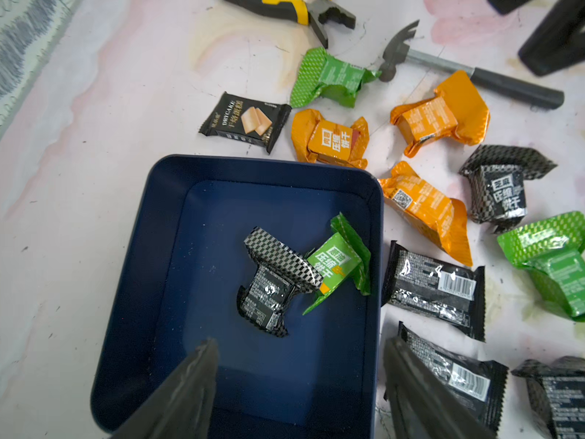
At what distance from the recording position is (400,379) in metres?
0.08

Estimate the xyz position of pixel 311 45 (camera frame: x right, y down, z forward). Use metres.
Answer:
(0.022, -0.186, 0.276)

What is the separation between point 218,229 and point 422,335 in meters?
0.20

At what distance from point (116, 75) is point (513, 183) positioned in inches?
17.11

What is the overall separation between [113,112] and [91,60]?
8.7 cm

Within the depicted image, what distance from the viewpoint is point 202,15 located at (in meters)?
0.31

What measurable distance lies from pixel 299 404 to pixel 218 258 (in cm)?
13.4

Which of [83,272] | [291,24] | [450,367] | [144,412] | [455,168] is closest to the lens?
[144,412]

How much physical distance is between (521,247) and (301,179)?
18.8 cm

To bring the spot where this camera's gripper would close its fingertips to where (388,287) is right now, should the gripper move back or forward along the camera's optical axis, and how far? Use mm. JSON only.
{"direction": "forward", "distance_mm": 103}

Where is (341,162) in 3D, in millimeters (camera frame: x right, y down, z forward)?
(45, -50, 226)

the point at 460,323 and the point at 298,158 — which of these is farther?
the point at 298,158

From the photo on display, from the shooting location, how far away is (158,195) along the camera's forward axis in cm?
20.9

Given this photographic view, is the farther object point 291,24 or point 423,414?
point 291,24

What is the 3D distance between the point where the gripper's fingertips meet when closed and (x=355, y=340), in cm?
12.8

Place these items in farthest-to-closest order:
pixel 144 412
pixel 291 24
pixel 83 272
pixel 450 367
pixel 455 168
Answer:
pixel 291 24, pixel 83 272, pixel 455 168, pixel 450 367, pixel 144 412

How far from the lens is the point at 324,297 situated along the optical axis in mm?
197

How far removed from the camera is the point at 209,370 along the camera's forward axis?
90mm

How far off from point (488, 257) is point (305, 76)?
0.24 metres

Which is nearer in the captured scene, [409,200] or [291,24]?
[409,200]

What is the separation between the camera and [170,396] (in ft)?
0.23

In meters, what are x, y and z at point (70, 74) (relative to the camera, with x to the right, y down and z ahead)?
(-0.279, -0.172, 0.315)

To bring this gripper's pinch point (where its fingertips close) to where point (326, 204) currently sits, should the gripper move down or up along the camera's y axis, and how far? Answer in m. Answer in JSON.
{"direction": "up", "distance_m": 0.062}

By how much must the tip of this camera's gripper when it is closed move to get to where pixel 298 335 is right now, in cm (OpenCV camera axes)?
(0.2, 4.4, 11.6)

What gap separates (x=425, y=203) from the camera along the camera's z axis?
0.636 feet

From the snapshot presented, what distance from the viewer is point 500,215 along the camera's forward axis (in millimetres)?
194

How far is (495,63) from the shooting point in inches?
9.50
